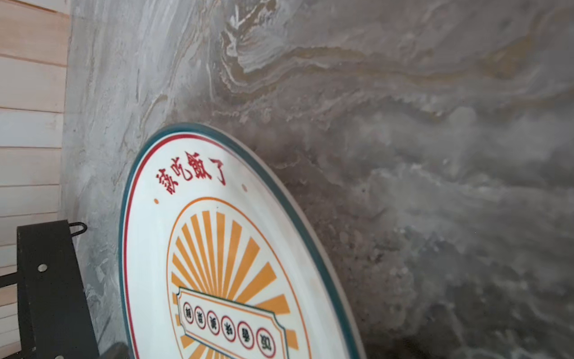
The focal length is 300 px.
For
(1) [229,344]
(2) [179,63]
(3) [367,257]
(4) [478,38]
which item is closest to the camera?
(4) [478,38]

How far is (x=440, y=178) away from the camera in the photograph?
0.087m

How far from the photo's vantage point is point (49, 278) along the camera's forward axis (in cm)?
30.9

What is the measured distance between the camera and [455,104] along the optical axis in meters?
0.084

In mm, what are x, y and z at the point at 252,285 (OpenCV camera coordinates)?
(-17, 46, 137)

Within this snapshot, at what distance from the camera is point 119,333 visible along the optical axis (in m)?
0.307

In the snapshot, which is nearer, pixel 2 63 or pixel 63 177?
pixel 2 63

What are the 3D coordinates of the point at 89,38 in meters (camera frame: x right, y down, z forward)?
(-0.202, -0.135, 0.292)

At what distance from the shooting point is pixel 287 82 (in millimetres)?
122

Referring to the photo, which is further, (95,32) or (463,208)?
(95,32)

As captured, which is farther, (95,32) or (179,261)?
(95,32)

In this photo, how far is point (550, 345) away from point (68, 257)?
1.354 feet

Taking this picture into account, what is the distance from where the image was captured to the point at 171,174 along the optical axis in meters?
0.165

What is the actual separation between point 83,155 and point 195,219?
271 millimetres

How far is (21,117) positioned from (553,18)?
0.549m

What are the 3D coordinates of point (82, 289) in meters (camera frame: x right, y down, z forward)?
(-0.234, 0.118, 0.321)

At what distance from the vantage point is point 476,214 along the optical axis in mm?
82

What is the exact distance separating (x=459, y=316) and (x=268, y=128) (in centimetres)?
9.0

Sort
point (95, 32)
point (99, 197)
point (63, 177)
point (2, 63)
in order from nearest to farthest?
point (95, 32)
point (99, 197)
point (2, 63)
point (63, 177)

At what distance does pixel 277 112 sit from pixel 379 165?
0.161 ft

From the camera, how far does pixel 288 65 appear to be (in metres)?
0.121

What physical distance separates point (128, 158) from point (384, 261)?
22.4 cm

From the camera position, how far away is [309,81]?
0.115m
